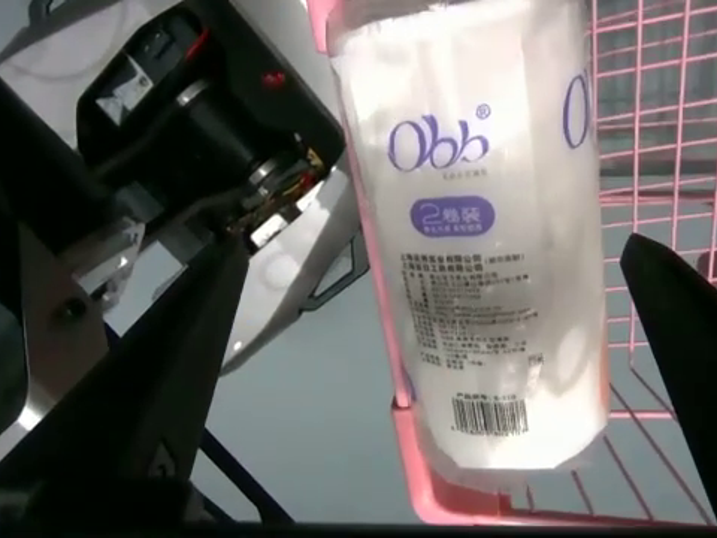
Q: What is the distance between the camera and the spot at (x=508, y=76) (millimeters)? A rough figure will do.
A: Approximately 125 millimeters.
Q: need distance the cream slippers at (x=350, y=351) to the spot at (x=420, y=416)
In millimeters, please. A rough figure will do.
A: Not in view.
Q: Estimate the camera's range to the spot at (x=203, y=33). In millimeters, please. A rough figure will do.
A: Approximately 661 millimeters.
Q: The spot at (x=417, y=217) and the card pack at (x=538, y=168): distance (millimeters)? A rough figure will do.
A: Card pack not visible.
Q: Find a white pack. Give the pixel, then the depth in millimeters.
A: (x=493, y=224), 140 millimeters
